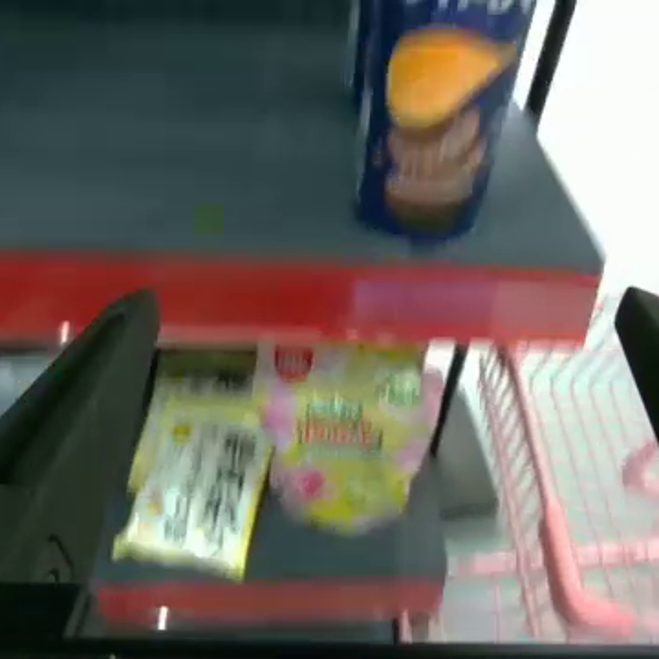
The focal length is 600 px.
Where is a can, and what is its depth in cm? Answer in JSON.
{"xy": [443, 43], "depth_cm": 22.8}
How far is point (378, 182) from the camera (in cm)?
27.8
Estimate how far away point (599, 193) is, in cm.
220.8
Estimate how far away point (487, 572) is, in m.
1.101
